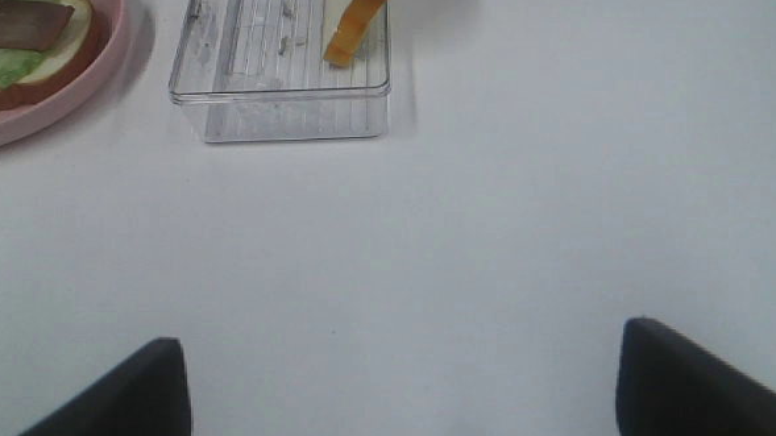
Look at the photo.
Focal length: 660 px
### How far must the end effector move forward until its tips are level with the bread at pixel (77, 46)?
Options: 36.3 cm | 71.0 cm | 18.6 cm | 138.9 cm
36.3 cm

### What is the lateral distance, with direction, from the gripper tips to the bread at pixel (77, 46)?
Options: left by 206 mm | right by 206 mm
left by 206 mm

